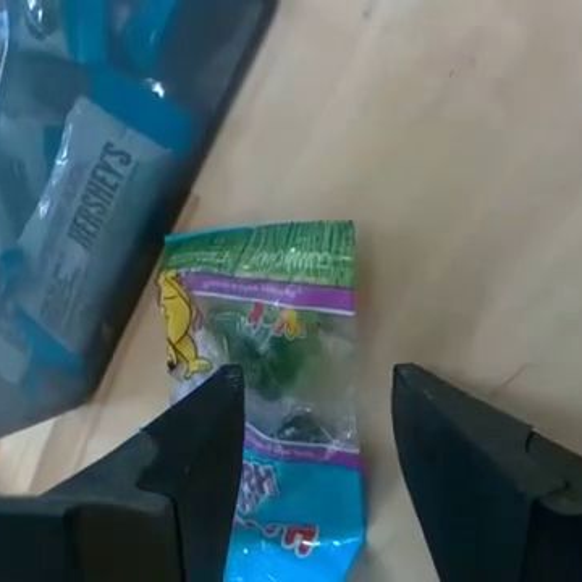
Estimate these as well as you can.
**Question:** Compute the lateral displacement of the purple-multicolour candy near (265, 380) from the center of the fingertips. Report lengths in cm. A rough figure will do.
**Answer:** Something like 1 cm left.

